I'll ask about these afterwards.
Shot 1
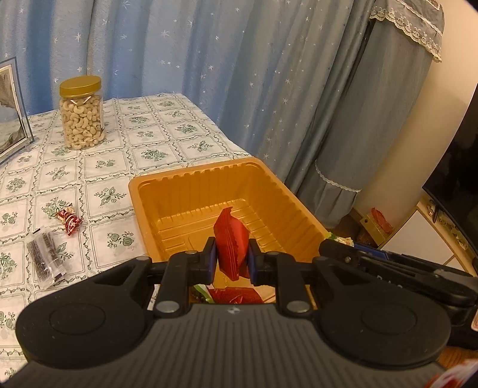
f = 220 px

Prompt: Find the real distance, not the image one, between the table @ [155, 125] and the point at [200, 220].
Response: about 0.302 metres

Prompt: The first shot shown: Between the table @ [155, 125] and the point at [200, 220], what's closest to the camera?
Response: the point at [200, 220]

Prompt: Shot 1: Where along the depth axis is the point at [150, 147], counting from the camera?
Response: about 0.436 metres

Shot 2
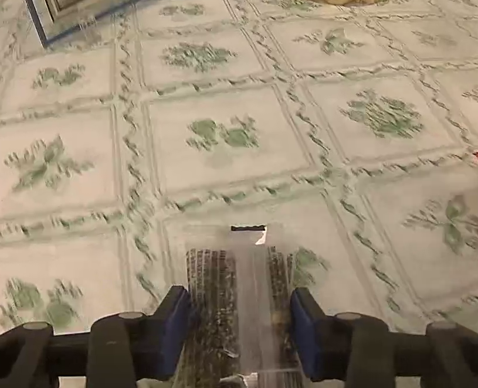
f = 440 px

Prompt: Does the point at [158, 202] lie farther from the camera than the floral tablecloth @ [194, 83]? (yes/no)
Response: no

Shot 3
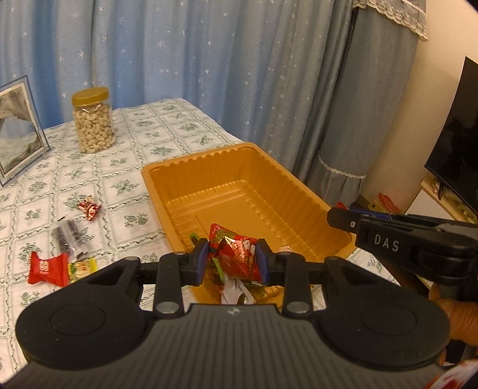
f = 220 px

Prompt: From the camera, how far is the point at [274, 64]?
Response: about 0.982 metres

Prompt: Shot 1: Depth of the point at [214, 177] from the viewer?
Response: about 0.333 metres

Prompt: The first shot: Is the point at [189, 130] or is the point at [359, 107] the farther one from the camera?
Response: the point at [359, 107]

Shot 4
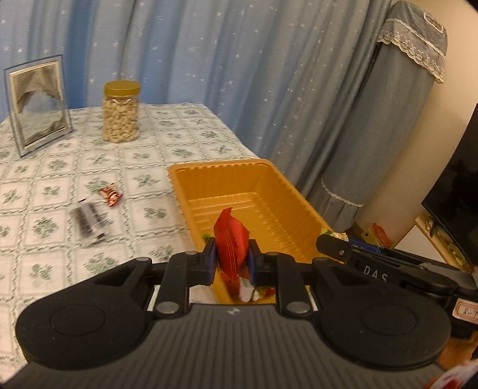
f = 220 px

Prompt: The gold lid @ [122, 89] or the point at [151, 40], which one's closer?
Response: the gold lid @ [122, 89]

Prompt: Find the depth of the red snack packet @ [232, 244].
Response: about 0.132 metres

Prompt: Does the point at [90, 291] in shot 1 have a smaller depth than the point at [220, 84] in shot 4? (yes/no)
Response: yes

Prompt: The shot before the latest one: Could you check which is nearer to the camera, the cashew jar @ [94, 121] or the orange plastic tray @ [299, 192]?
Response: the orange plastic tray

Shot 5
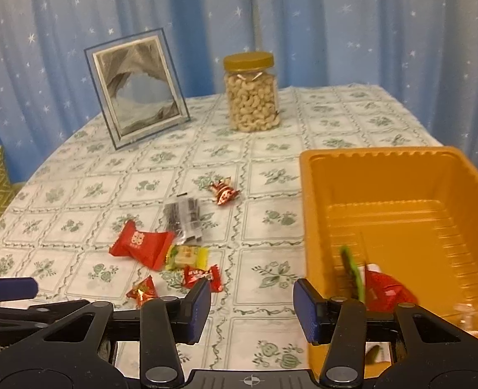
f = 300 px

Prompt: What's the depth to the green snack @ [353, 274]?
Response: about 0.237 metres

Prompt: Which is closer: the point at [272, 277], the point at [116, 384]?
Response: the point at [116, 384]

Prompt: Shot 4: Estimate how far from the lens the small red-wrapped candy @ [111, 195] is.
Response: about 0.347 metres

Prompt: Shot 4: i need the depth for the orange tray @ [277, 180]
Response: about 0.423 metres

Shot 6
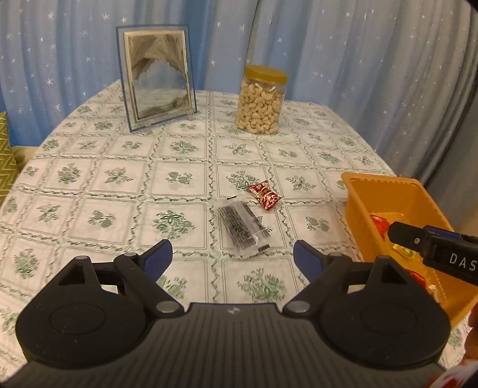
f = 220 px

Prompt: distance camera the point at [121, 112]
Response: about 0.484 metres

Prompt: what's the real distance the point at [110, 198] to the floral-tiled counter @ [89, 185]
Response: about 0.053 metres

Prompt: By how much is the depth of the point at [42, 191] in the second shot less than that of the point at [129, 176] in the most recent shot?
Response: 0.110 metres

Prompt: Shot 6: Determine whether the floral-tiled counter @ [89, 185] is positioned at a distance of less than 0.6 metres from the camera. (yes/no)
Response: yes

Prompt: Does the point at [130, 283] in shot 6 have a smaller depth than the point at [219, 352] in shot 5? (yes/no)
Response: yes

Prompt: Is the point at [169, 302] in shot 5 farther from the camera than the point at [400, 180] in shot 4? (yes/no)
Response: no

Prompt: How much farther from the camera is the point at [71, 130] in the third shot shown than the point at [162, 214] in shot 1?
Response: 0.215 metres

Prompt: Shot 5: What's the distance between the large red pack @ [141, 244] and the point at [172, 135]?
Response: about 0.336 metres

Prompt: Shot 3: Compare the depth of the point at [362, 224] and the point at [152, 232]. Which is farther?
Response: the point at [152, 232]

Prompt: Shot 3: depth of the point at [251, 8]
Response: about 0.675 metres

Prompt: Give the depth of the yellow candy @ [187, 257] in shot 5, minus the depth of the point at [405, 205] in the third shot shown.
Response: -0.874 metres

